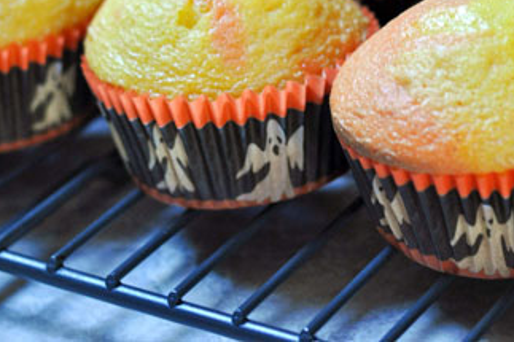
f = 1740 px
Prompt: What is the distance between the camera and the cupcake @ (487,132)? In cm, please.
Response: 39.1 cm.

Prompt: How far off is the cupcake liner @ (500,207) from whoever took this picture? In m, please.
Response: 0.395 m.

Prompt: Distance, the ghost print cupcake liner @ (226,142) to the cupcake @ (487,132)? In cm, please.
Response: 7.4 cm.

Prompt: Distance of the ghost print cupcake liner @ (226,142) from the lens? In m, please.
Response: 0.430 m.

